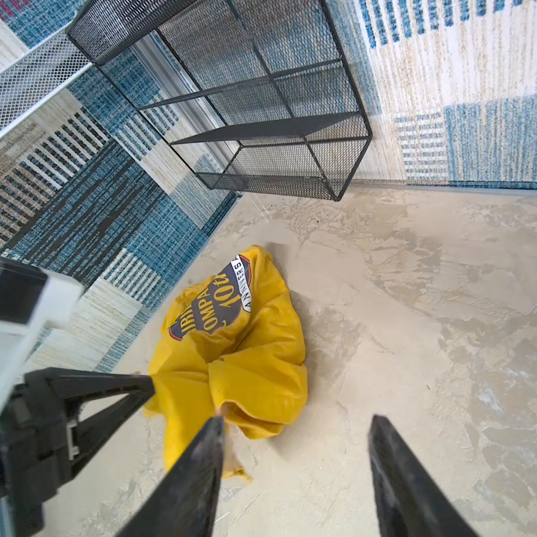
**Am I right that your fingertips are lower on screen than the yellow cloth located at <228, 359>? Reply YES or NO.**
YES.

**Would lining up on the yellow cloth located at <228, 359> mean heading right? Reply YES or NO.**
NO

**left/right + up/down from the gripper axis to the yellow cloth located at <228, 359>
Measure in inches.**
Left by 2.6 inches and down by 5.2 inches.

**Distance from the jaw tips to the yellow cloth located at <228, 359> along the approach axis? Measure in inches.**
Roughly 6.9 inches.

